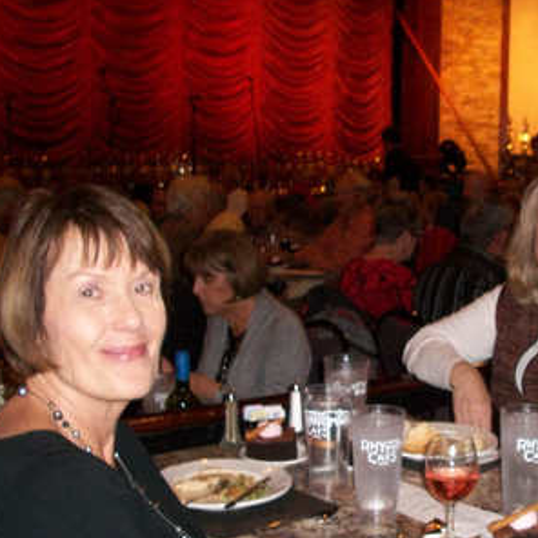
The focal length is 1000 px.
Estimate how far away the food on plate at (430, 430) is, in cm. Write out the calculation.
Endpoints: (403, 438), (486, 440)
True size ≈ 19.6 cm
Size in the image = √((486 − 403)² + (440 − 438)²) = 83 px
Depth = focal length × true size / size in the image = 1000 × 19.6 / 83 = 236.1 cm
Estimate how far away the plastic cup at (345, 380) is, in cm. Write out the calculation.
Endpoints: (354, 351), (354, 407)
True size ≈ 13.5 cm
Size in the image = 407 − 351 = 56 px
Depth = focal length × true size / size in the image = 1000 × 13.5 / 56 = 241.1 cm
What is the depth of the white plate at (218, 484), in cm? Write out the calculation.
Endpoints: (169, 486), (292, 480)
True size ≈ 26.4 cm
Size in the image = √((292 − 169)² + (486 − 480)²) = 123 px
Depth = focal length × true size / size in the image = 1000 × 26.4 / 123 = 214.6 cm
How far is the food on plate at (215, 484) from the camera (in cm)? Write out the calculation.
Endpoints: (173, 487), (264, 486)
True size ≈ 18.9 cm
Size in the image = √((264 − 173)² + (487 − 486)²) = 91 px
Depth = focal length × true size / size in the image = 1000 × 18.9 / 91 = 207.7 cm
